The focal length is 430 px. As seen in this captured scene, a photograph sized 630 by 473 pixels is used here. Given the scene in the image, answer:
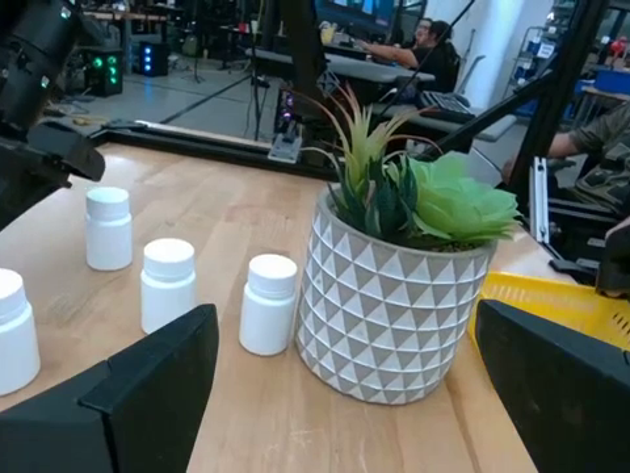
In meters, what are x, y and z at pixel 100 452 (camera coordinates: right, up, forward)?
(-0.029, -0.029, 0.056)

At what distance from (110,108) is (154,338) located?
427.3cm

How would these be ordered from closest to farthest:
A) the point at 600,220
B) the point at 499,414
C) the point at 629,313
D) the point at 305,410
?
the point at 305,410
the point at 499,414
the point at 629,313
the point at 600,220

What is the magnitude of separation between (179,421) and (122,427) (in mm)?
20

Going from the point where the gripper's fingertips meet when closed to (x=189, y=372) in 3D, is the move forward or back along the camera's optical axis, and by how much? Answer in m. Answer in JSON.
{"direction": "back", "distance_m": 0.024}

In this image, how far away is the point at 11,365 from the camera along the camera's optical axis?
0.251m

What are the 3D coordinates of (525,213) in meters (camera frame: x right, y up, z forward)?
(0.357, 0.039, 0.727)

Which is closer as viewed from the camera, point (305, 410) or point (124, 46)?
point (305, 410)

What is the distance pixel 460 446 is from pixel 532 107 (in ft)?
2.012

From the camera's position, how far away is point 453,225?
10.08 inches

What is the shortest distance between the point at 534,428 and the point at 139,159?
693 mm

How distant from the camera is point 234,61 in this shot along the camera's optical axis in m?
4.665

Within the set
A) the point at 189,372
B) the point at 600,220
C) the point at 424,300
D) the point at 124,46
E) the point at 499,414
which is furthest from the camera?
the point at 124,46

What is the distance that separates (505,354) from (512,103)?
28.42 inches

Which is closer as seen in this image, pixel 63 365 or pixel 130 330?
pixel 63 365

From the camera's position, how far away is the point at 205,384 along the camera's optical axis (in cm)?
9.5

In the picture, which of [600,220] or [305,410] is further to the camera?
[600,220]

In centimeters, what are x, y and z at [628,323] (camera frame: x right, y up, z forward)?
(27.0, -7.5, 36.8)

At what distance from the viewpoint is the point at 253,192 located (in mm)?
635

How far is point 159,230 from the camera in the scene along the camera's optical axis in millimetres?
479

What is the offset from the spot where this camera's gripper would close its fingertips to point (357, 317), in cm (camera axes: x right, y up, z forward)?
(2.0, -3.3, 16.9)

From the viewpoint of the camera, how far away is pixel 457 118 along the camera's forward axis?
3.634ft

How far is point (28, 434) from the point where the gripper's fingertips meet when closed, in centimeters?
7.6

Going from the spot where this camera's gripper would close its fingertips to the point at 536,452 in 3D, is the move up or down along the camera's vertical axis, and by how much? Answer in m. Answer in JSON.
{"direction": "down", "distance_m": 0.023}

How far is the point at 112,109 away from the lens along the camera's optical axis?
3749 mm

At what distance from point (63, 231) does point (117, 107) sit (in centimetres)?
389.2

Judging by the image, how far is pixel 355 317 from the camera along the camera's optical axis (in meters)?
0.280
